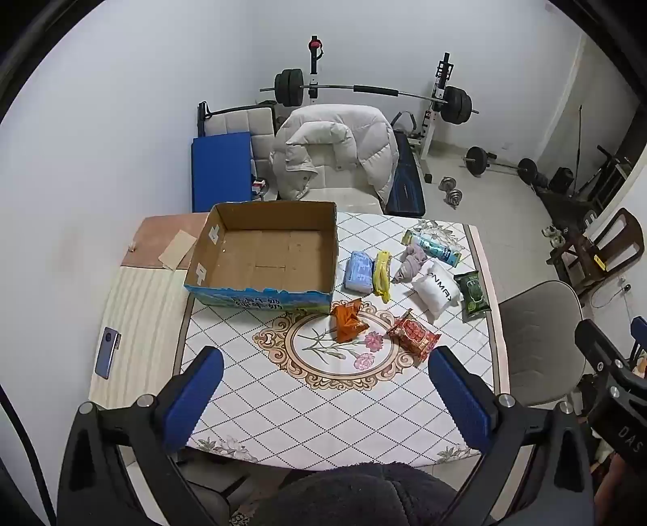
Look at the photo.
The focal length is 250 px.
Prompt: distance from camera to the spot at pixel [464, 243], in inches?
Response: Roughly 25.0 in from the viewpoint.

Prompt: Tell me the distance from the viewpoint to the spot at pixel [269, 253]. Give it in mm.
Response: About 610 mm from the camera.

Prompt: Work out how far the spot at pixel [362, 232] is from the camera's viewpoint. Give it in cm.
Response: Around 64.6 cm.

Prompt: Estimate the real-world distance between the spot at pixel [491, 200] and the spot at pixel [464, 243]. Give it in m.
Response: Around 1.666 m, point to point.

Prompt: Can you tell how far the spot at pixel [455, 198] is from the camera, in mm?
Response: I'd estimate 1637 mm.

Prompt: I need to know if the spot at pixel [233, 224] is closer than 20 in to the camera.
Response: No

